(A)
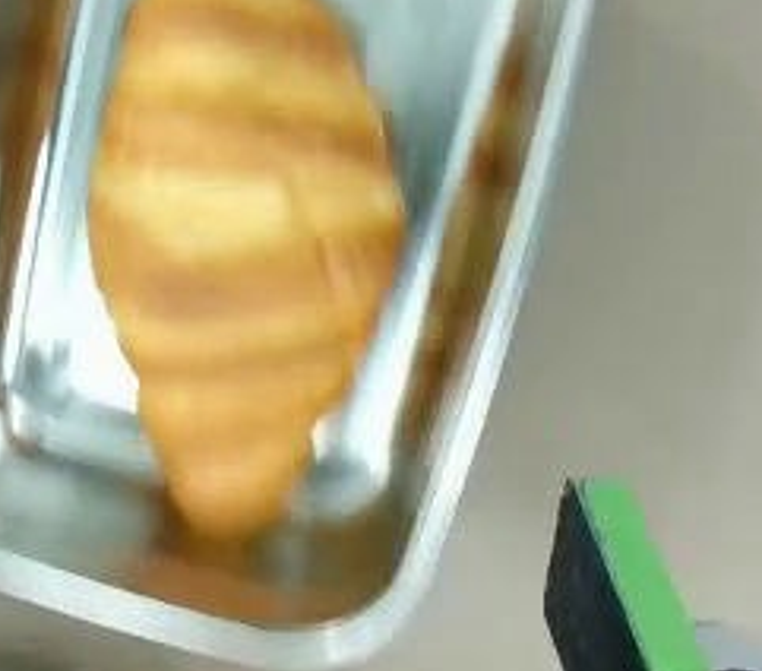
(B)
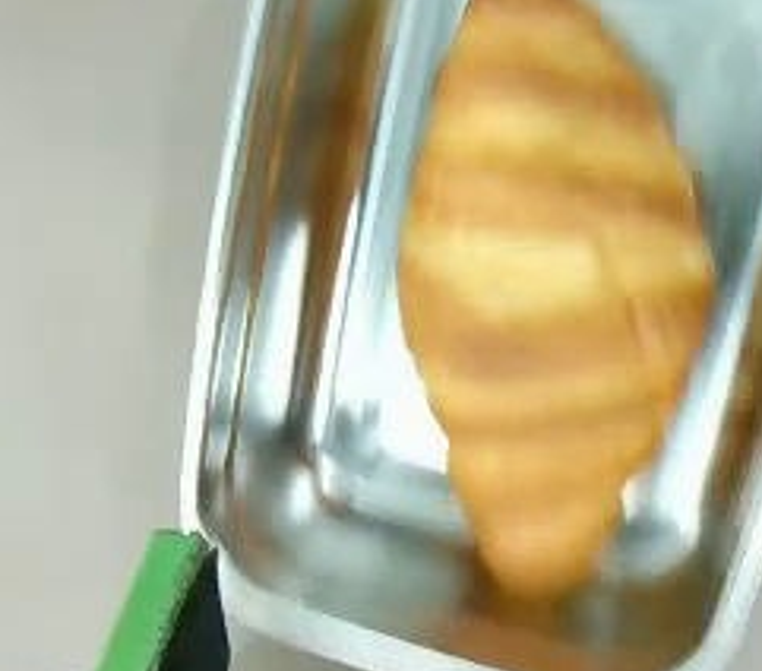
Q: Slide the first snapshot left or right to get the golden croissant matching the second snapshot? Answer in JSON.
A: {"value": "right"}
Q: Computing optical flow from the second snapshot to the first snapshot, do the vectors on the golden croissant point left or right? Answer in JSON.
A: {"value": "left"}
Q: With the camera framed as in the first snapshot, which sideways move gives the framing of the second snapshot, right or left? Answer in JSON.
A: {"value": "left"}
